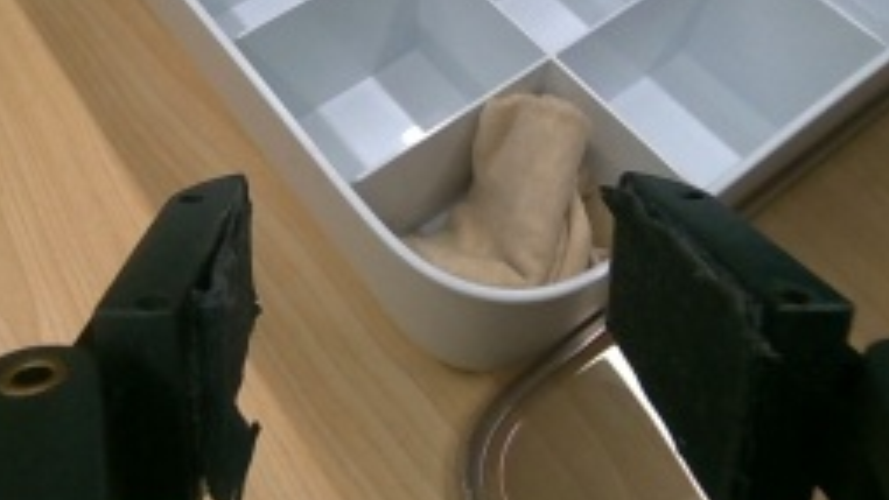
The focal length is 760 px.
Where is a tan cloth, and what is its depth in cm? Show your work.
Pixel: (512, 239)
Edge pixels: (473, 167), (588, 233)
Apparent size = sqrt((588 - 473)**2 + (233 - 167)**2) = 133 px
Actual size ~ 3.8 cm
Depth = focal length * actual size / apparent size = 760 * 3.8 / 133 = 21.7 cm
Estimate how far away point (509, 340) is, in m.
0.194
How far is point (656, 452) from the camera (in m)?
0.219
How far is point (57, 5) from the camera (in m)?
0.317
